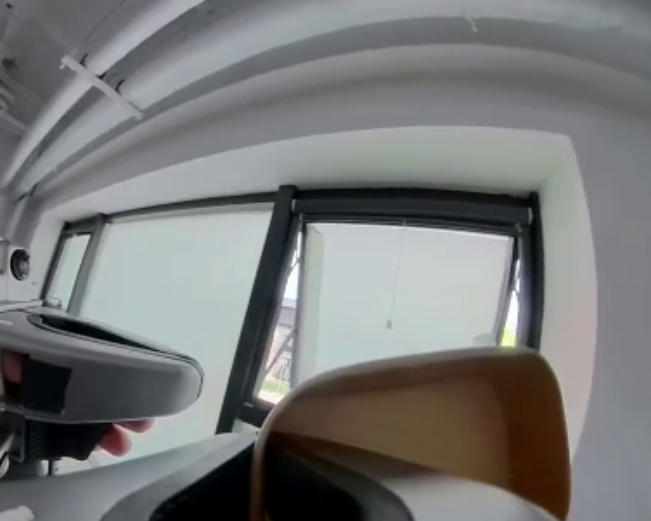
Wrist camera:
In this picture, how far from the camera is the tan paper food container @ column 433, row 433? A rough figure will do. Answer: The depth is 12 centimeters.
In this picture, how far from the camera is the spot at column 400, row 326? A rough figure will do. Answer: The depth is 97 centimeters.
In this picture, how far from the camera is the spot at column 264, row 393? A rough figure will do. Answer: The depth is 88 centimeters.
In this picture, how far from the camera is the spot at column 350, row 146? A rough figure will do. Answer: The depth is 80 centimeters.
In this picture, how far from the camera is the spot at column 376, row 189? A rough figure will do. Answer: The depth is 96 centimeters.
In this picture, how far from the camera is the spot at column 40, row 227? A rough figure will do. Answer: The depth is 148 centimeters.
